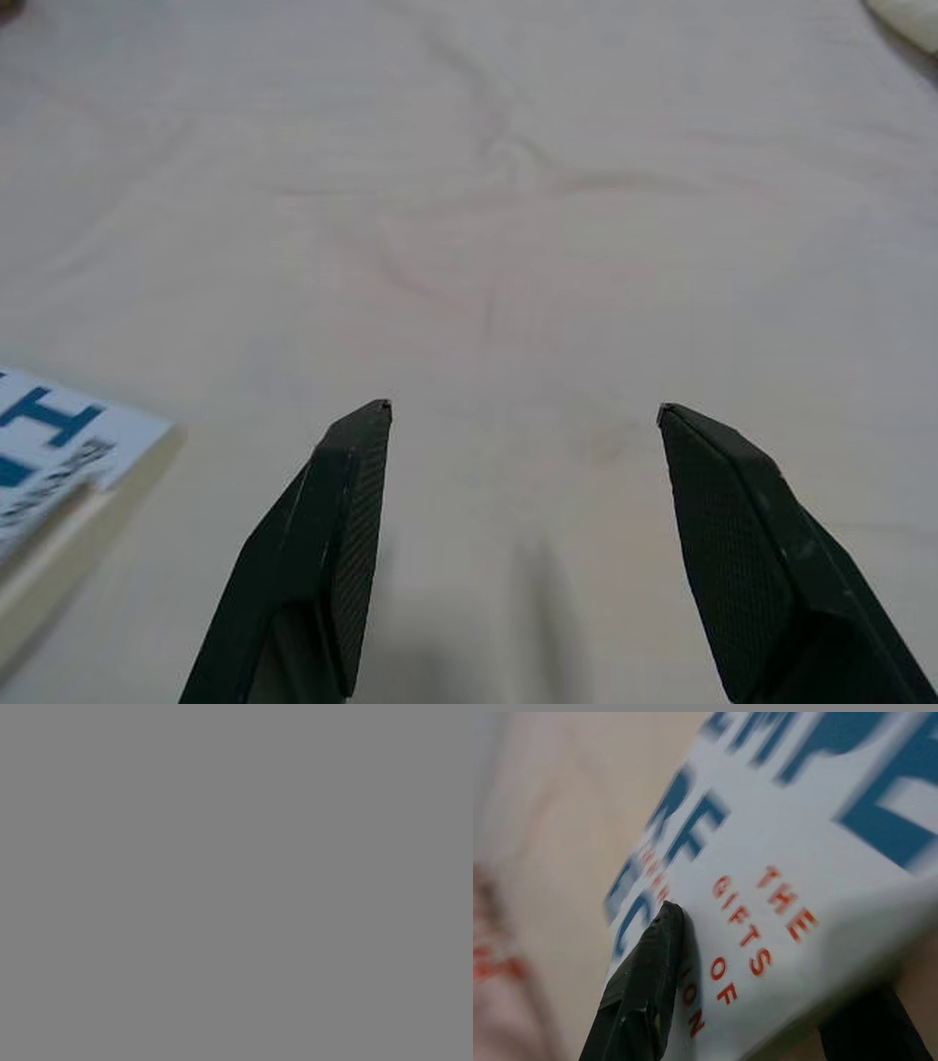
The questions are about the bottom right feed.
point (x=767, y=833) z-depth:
8.8 cm.
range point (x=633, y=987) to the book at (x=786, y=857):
5.0 cm.
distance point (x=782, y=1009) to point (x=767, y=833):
4.8 cm.
